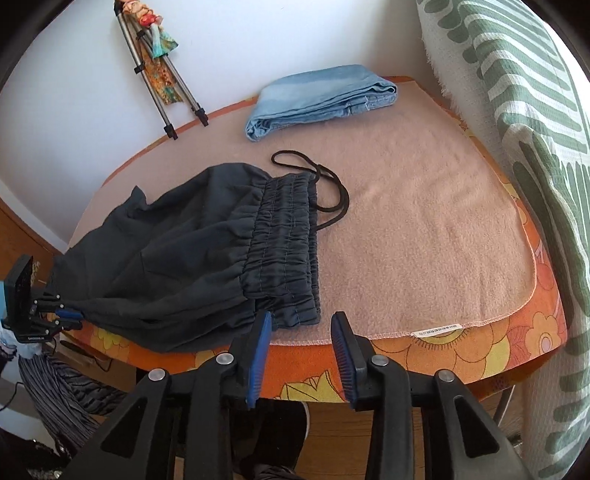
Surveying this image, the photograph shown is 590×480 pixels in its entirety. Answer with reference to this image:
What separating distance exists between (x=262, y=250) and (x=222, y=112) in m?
0.52

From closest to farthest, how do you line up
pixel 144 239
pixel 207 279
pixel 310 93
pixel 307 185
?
pixel 207 279, pixel 307 185, pixel 144 239, pixel 310 93

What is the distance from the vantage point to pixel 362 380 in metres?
0.07

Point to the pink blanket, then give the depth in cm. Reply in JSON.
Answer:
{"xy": [424, 229], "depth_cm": 19.7}

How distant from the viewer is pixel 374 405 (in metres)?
0.06

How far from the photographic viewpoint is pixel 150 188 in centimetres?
40.7

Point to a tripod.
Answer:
[149,90]

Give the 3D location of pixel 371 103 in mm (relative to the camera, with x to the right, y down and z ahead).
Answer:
(125, -225, 310)

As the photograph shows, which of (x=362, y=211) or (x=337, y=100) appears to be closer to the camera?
(x=362, y=211)

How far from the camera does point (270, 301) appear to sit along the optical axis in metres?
0.17

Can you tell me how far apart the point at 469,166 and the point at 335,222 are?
207 mm

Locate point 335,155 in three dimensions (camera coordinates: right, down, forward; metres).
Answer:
(0.054, -0.114, 0.288)

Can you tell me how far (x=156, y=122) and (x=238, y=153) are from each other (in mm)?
480

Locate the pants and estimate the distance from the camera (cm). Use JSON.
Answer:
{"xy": [176, 258], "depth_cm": 20.5}

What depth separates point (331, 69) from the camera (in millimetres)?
434

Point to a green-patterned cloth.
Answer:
(536,147)

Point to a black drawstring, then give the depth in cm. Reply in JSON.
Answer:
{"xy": [345, 198], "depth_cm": 23.8}

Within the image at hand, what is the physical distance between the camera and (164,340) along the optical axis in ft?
0.60

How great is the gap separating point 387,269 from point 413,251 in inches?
1.25

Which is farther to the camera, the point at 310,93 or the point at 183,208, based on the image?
the point at 310,93

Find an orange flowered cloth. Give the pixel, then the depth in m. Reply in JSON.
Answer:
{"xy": [461, 352], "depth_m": 0.129}

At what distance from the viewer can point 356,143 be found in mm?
294

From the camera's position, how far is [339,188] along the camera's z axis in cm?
24.8
